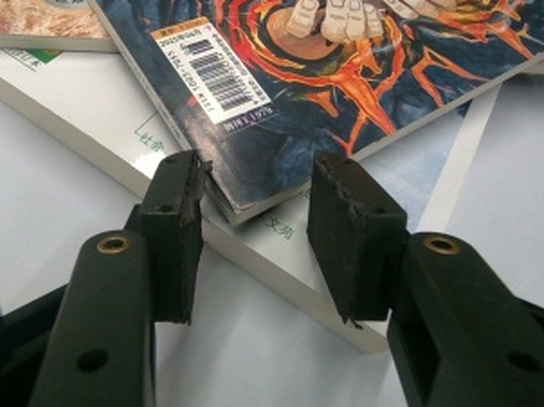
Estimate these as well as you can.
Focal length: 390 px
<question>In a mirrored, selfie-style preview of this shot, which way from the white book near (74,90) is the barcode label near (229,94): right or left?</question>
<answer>left</answer>
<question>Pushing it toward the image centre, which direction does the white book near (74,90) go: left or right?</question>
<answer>right</answer>
